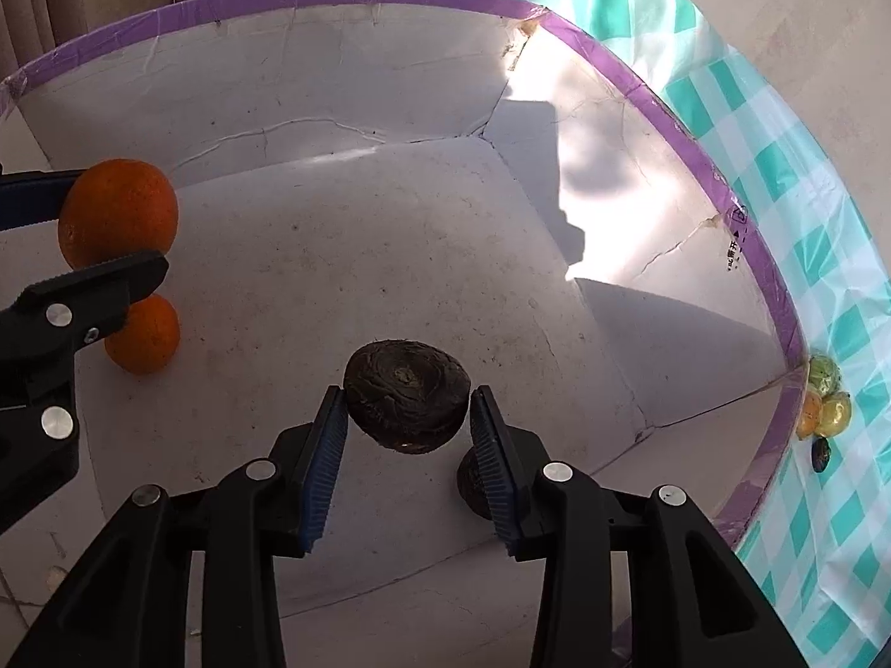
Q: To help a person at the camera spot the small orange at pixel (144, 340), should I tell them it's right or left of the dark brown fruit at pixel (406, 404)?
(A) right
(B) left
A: B
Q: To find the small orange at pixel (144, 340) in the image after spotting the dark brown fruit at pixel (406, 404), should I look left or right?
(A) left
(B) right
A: A
